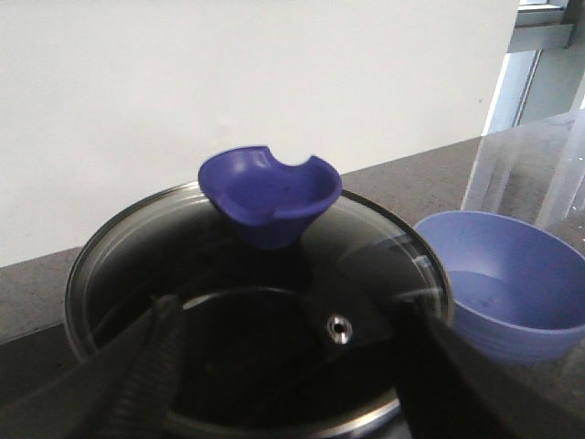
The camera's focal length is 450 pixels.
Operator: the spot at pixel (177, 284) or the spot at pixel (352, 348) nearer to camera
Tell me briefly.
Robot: The spot at pixel (352, 348) is nearer the lens.
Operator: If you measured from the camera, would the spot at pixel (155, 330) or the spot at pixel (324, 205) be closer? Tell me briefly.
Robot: The spot at pixel (155, 330), I think.
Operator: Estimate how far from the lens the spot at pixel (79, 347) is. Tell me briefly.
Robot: I'd estimate 17.0 cm.
